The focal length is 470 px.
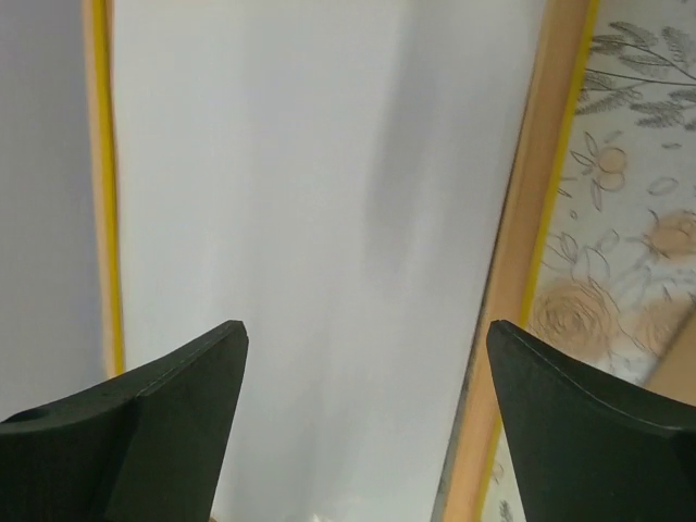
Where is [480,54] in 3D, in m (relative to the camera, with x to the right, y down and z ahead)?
(0.059, -0.092, 0.205)

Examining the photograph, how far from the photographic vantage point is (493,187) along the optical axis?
8.39 inches

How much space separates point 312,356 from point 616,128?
21.1 centimetres

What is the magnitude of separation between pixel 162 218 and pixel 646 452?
0.359m

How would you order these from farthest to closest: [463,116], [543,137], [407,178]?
[407,178] → [463,116] → [543,137]

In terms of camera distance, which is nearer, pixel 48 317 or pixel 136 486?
pixel 136 486

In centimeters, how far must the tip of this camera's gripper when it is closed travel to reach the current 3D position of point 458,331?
10.3

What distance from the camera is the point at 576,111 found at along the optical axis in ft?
0.613

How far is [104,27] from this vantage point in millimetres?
338

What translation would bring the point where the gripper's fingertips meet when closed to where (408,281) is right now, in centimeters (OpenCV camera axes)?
(2.6, -1.0, 10.0)

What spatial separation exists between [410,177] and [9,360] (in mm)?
426

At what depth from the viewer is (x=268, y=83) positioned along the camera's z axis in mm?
279

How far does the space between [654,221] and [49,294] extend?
1.611 ft

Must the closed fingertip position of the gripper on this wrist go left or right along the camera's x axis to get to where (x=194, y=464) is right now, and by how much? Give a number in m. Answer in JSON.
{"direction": "left", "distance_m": 0.042}

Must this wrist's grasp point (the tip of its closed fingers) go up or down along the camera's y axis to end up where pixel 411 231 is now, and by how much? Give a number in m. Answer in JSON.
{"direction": "up", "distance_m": 0.036}

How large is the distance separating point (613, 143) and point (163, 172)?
0.975 ft

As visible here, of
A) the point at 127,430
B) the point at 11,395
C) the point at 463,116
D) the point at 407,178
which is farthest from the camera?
the point at 11,395

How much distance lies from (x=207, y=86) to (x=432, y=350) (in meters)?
0.219

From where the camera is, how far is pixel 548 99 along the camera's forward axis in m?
0.174

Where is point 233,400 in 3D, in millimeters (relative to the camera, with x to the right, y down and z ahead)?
(-33, 40, 137)

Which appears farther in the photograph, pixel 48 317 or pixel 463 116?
pixel 48 317

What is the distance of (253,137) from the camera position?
29.4 centimetres

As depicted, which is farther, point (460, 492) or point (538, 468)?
point (460, 492)

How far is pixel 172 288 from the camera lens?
0.376 meters

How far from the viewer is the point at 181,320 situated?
379mm

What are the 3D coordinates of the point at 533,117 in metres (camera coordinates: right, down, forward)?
(0.073, -0.056, 0.179)

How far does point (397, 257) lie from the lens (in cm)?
25.0
